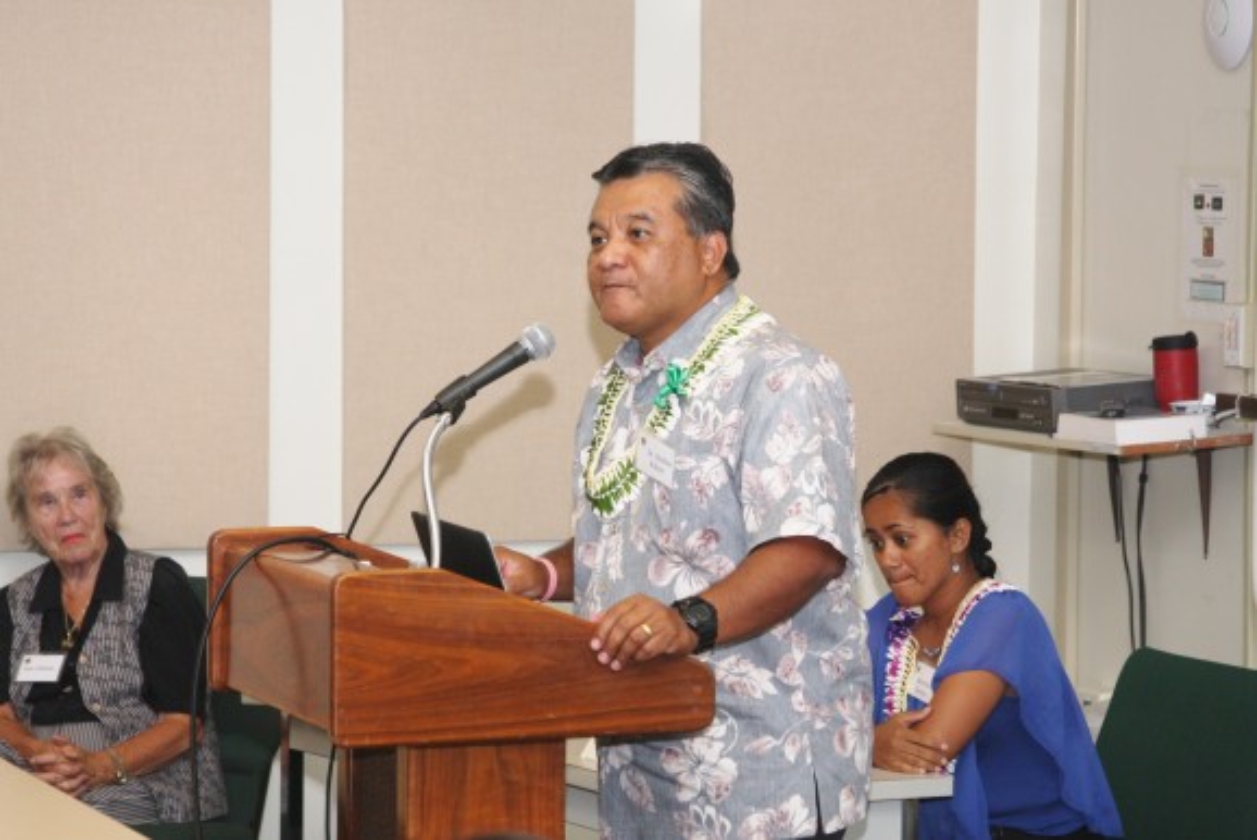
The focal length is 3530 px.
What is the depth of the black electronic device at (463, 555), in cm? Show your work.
Edges: (411, 513), (504, 588)
Physical span across the view ≈ 16.1 cm
Apparent span = sqrt((504 - 411)^2 + (588 - 513)^2) = 119 px
Distance = focal length * physical span / apparent span = 3530 * 16.1 / 119 = 477.6 cm
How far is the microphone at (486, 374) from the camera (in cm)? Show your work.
Edges: (419, 420), (551, 333)
Physical span across the view ≈ 21.0 cm
Apparent span = sqrt((551 - 419)^2 + (420 - 333)^2) = 158 px
Distance = focal length * physical span / apparent span = 3530 * 21.0 / 158 = 469.2 cm
